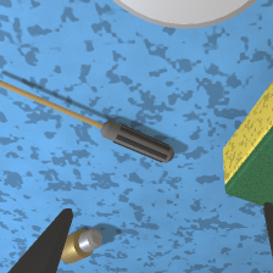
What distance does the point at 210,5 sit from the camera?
0.14m

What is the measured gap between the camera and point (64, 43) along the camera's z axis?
0.20m

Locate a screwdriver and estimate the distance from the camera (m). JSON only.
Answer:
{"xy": [109, 129], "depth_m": 0.227}

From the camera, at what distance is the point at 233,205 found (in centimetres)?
27.7

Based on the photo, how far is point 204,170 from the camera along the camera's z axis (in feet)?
0.83

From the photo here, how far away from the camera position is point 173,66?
0.657ft

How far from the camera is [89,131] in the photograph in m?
0.24

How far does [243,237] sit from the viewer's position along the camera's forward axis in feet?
0.99

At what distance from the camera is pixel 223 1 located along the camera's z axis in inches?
5.31
